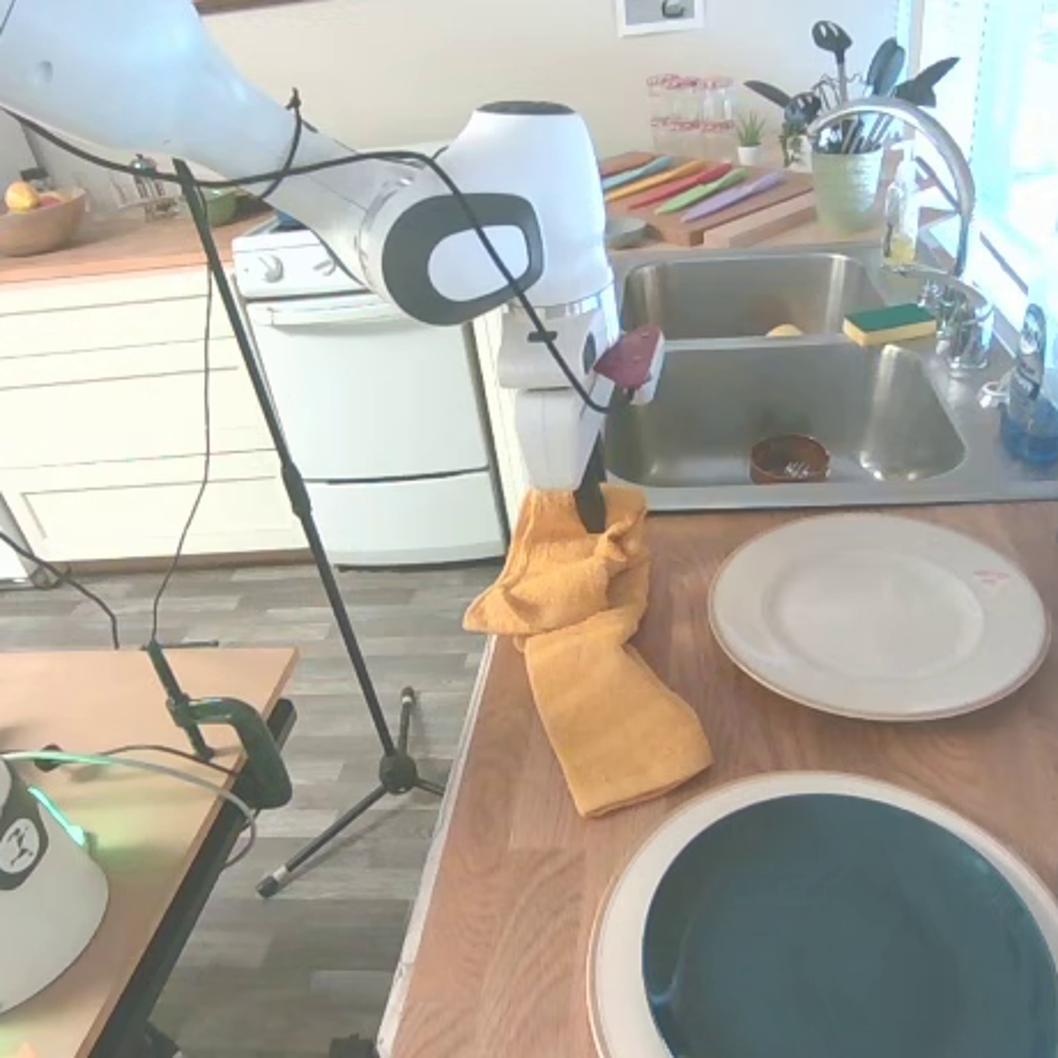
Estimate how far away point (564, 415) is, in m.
0.636
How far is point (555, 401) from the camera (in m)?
0.637
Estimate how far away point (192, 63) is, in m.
0.486
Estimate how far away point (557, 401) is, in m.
0.636
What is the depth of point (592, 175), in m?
0.619
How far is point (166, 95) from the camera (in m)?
0.479
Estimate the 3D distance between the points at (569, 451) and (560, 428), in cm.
1.8
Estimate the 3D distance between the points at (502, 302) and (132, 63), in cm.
25.0
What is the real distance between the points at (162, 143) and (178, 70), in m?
0.055
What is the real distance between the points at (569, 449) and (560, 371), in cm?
5.7
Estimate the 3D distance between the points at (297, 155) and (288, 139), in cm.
1.2
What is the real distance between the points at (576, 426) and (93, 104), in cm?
33.8
